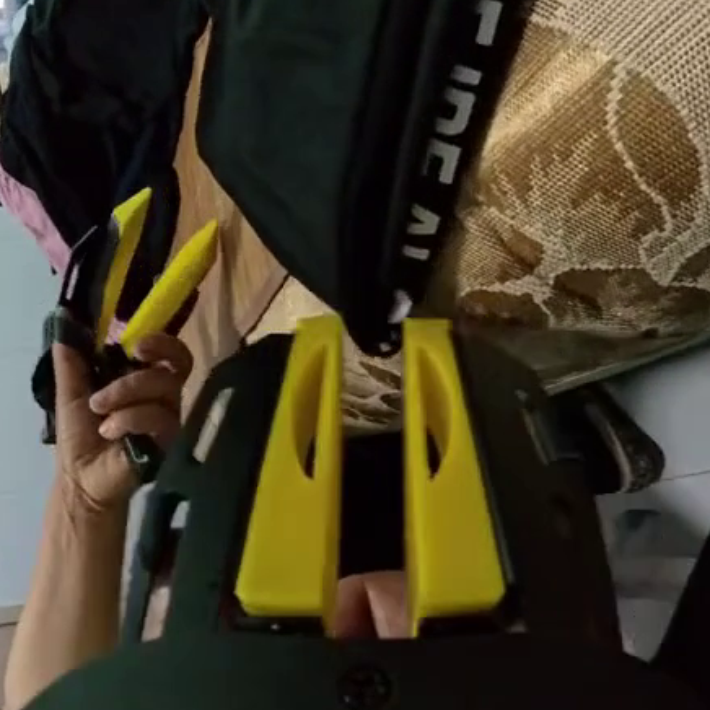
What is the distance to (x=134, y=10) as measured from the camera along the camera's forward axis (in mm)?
369

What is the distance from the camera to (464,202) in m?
0.12

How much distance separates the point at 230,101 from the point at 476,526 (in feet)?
0.65

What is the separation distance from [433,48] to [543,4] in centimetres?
2.8

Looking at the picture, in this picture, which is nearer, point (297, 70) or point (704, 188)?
point (704, 188)

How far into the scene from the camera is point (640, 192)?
0.283 feet

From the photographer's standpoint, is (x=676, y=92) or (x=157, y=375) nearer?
(x=676, y=92)

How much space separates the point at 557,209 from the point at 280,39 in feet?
0.40

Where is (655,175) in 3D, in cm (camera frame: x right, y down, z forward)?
(6.5, -3.9, 8.1)

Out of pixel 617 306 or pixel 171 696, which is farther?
pixel 617 306

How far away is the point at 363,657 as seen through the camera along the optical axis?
0.05 metres

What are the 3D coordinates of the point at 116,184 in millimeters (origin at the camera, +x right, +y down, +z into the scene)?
(-301, -210, 500)

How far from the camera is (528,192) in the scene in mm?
104

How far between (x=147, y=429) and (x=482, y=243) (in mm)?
213

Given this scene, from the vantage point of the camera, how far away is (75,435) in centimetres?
24.8

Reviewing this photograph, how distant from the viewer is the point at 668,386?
0.47 meters

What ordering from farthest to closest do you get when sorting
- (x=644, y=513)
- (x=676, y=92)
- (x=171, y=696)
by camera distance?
(x=644, y=513), (x=676, y=92), (x=171, y=696)

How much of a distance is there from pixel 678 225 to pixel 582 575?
0.08m

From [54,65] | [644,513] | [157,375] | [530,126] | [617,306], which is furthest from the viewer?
[644,513]

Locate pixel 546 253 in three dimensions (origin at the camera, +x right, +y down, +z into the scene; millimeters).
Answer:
(52, -27, 114)

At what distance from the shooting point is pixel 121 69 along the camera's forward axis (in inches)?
15.94

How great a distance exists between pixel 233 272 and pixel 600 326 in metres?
0.23

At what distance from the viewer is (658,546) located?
0.45m
